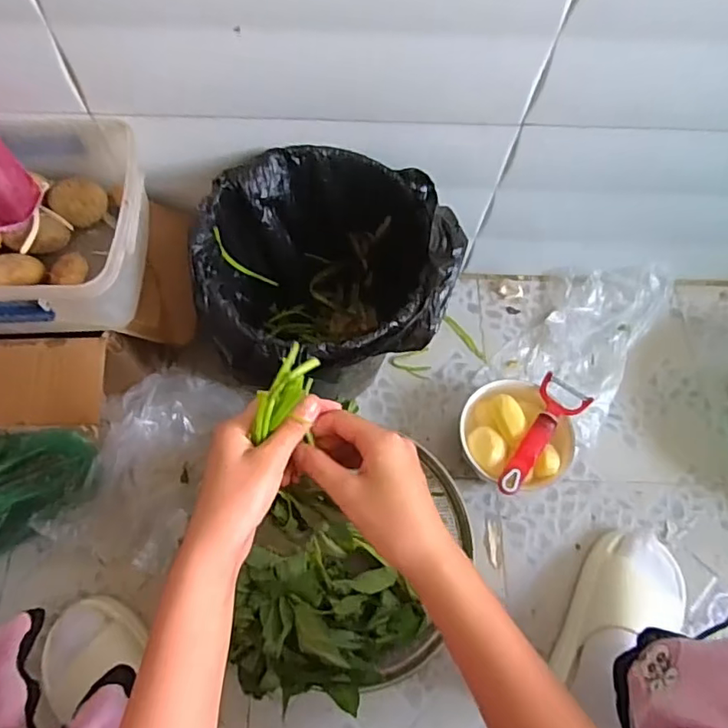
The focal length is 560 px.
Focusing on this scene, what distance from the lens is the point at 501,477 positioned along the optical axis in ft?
2.203

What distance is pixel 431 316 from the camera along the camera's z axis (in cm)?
54.3

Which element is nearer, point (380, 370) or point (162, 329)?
point (162, 329)

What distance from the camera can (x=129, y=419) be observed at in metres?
0.699

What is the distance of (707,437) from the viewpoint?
817 millimetres

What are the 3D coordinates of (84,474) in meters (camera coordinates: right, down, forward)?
(-0.335, 0.133, 0.659)

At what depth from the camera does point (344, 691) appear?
0.557 metres

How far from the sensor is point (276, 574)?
571mm

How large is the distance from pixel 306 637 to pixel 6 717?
9.89 inches

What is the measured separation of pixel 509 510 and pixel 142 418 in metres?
0.490

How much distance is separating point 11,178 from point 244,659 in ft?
1.740

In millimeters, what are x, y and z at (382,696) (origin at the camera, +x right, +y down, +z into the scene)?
(20, 378, 649)

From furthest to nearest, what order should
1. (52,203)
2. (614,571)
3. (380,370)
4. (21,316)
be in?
(380,370) → (614,571) → (52,203) → (21,316)

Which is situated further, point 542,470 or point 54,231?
point 542,470

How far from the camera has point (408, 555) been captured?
1.128ft

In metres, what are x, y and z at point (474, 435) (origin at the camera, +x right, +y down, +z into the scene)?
(0.136, 0.089, 0.708)

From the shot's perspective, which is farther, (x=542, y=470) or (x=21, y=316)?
(x=542, y=470)

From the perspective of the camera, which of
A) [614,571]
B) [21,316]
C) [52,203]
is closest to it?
[21,316]

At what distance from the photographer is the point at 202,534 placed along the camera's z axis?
0.347 meters

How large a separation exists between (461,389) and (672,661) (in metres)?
0.412

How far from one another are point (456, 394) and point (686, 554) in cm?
35.5

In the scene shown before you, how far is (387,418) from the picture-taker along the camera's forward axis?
782mm

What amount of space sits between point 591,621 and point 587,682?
6.7cm
